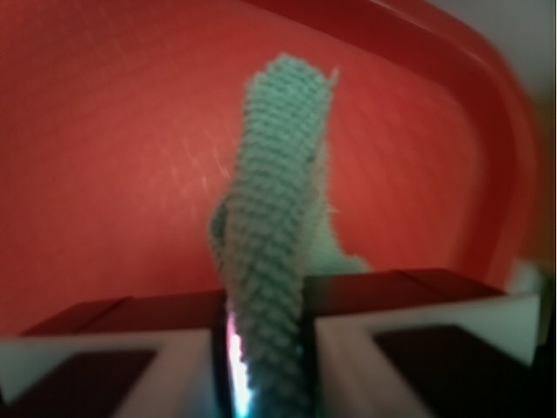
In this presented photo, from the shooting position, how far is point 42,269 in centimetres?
9.7

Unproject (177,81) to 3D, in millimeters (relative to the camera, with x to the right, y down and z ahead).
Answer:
(-31, -47, 101)

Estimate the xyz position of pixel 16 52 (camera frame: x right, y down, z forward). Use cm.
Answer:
(-9.3, -6.0, 9.5)

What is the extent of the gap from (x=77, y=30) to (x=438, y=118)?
0.144m

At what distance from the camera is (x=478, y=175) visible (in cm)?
11.6

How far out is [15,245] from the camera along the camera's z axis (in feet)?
0.316

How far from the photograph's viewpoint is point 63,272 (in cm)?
9.8

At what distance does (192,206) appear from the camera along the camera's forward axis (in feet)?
0.336

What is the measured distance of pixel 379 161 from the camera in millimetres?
111

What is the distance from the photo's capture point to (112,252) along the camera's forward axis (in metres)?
0.100

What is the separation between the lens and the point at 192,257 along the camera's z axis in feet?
0.340

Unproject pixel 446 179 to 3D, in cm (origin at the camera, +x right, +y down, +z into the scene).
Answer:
(7.4, -1.4, 11.4)

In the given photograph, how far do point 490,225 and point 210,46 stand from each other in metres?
0.132

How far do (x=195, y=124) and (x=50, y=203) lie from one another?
2.30 inches

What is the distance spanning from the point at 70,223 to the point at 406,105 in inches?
5.27

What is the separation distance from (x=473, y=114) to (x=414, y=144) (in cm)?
3.2

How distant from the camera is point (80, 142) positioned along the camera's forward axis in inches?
3.86

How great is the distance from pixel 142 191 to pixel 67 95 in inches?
1.74
